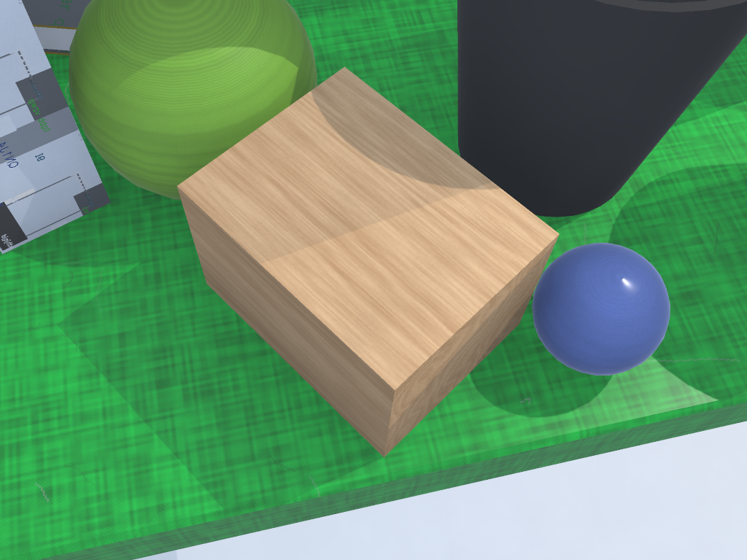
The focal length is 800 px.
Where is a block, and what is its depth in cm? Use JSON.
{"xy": [365, 253], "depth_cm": 20.6}
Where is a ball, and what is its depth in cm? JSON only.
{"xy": [601, 309], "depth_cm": 22.1}
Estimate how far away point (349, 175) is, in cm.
21.8
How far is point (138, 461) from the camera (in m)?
0.233
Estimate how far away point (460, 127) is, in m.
0.277
